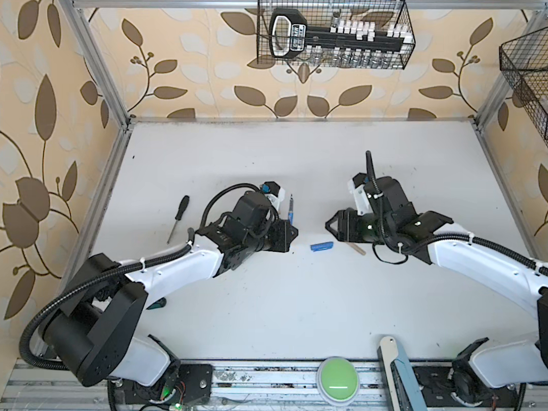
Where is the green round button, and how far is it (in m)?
(338, 382), 0.736 m
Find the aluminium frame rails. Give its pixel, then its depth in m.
(296, 389), 0.752 m
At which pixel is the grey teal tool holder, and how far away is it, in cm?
(402, 392), 71.9 cm
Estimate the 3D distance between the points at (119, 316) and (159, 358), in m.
0.237
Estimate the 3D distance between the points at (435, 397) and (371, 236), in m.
0.340
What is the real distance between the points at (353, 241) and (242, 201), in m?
0.256
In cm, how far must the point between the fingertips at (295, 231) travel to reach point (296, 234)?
1.5
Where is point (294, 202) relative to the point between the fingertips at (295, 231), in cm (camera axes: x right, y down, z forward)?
-0.4, -6.6, 0.1
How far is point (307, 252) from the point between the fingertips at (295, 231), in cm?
9.6
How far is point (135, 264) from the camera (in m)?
0.484
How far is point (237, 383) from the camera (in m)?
0.764
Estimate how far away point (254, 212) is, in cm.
68.5
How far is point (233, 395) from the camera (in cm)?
74.4
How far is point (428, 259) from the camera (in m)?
0.612
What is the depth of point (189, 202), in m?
1.038
